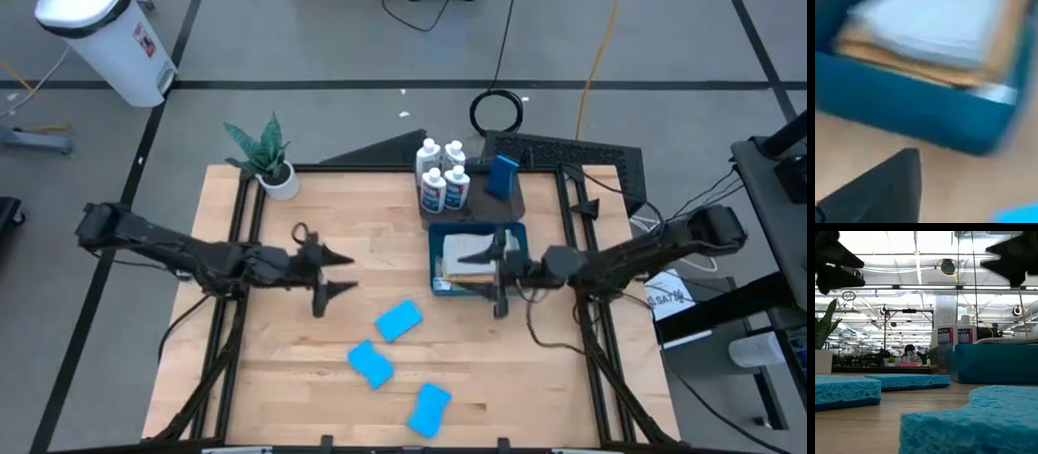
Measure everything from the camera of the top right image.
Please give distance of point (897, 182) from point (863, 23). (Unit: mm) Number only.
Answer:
285
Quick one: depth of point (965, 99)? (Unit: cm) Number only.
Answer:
31.9
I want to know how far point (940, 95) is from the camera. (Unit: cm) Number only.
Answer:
32.5
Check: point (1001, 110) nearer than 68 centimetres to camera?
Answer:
yes
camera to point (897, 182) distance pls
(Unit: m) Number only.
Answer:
0.088
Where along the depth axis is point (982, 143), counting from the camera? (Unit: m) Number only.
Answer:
0.348
